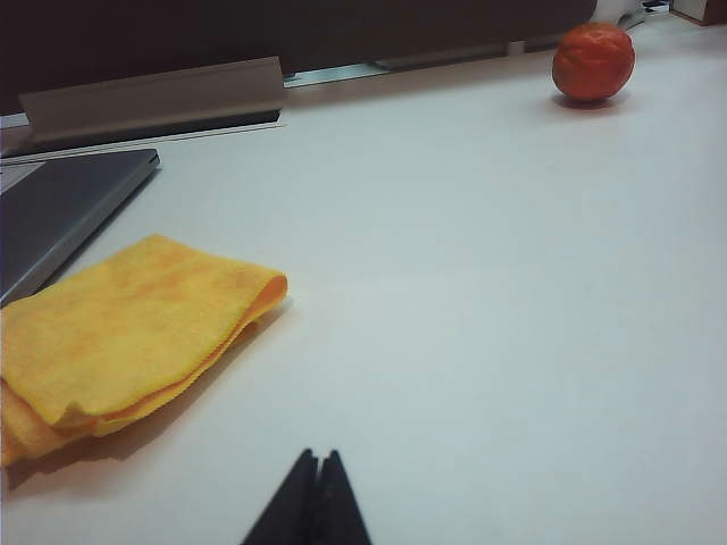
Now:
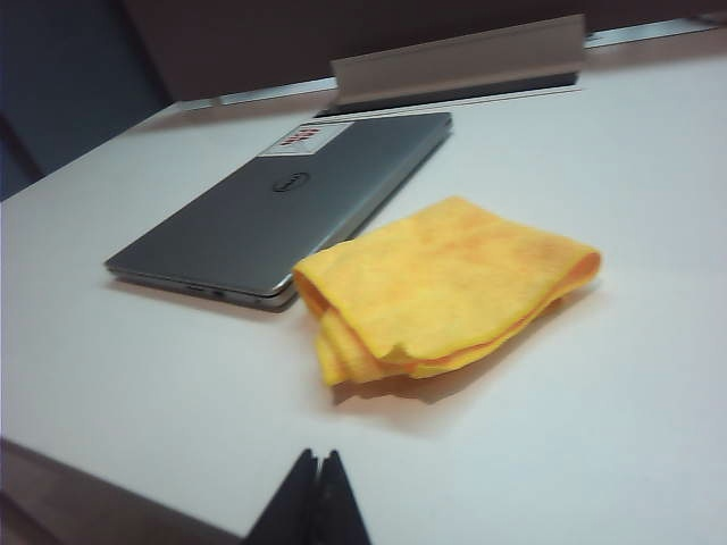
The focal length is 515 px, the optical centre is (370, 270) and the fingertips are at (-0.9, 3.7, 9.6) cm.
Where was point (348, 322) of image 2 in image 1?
[17, 391]
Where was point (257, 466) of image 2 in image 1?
out of view
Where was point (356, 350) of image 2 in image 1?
[29, 421]
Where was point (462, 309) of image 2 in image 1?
[157, 351]
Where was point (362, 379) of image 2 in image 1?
[40, 453]
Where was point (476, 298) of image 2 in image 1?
[173, 336]
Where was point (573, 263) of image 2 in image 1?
[261, 288]
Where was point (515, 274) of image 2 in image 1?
[212, 306]
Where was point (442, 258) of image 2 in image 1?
[139, 301]
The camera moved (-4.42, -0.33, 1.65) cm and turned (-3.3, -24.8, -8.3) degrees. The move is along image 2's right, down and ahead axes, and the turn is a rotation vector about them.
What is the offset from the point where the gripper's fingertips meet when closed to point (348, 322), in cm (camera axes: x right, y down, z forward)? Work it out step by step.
Same point in image 1: (17, 391)
Lens distortion: small
Without the rotation = (17, 391) rotated by (3.3, 24.8, 8.3) degrees = (275, 314)
Parallax in x = 275 - 348 = -73 px
Pixels from centre = 275 - 370 = -95 px
Depth = (focal length · move right - pixels from centre · move ahead) / parallax = (515 · (-4.42) - (-95) · 1.65) / (-73) = (-2276.3 - (-156.75)) / (-73) = -2119.55 / (-73) = 29.0 cm
Right of the camera = (x - centre x) · depth / focal length = (348 - 370) · 29.0 / 515 = -1.2 cm
Down from the camera = (y - centre y) · depth / focal length = (322 - 270) · 29.0 / 515 = 2.9 cm
From the fingertips = (right, down, depth) - fingertips = (-1.2, 2.9, 29.0) - (-0.9, 3.7, 9.6) = (-0.3, -0.8, 19.4) cm
Would the fingertips close on that exact spot? no
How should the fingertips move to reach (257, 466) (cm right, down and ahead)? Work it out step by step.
Same point in image 1: out of view, so can't triangulate
Depth by eye ≈ 27.4 cm
Right of the camera = (x - centre x) · depth / focal length = (257 - 370) · 27.4 / 515 = -6.0 cm
Down from the camera = (y - centre y) · depth / focal length = (466 - 270) · 27.4 / 515 = 10.4 cm
From the fingertips = (right, down, depth) - fingertips = (-6.0, 10.4, 27.4) - (-0.9, 3.7, 9.6) = (-5.1, 6.7, 17.8) cm
Would the fingertips close on that exact spot? no
